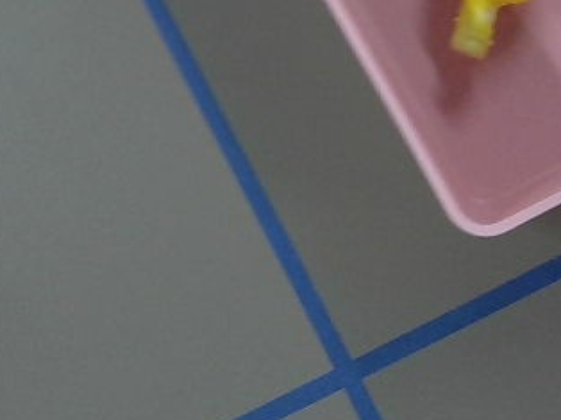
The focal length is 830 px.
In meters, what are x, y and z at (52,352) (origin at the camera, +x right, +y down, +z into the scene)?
(-0.115, 0.072, 0.440)

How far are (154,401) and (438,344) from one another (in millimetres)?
144

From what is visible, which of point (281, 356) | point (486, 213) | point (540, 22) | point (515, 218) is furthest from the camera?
point (281, 356)

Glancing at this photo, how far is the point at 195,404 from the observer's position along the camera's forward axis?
42.5 centimetres

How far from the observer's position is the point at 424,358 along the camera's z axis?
40.0 centimetres

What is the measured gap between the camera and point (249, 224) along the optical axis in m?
0.418

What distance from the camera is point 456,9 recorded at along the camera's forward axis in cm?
39.0

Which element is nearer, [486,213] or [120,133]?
[486,213]

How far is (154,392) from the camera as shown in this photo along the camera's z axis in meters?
0.429

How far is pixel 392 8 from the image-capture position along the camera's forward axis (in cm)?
39.7

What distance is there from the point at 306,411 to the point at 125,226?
129mm

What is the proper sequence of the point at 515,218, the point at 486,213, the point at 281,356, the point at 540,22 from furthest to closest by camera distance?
the point at 281,356
the point at 540,22
the point at 486,213
the point at 515,218

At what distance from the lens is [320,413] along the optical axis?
1.350ft

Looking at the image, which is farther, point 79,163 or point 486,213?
point 79,163

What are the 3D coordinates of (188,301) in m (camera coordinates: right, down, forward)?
(-0.045, 0.045, 0.425)

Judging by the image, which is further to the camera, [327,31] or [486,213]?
[327,31]

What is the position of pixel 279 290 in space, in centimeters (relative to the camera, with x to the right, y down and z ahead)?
(0.0, 3.9, 41.5)

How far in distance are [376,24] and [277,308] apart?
0.148 meters

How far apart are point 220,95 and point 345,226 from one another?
9.2cm

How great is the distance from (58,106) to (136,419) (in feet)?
0.537

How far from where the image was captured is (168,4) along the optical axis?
16.80 inches

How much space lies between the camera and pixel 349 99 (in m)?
0.407

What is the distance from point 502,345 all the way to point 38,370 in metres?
0.233
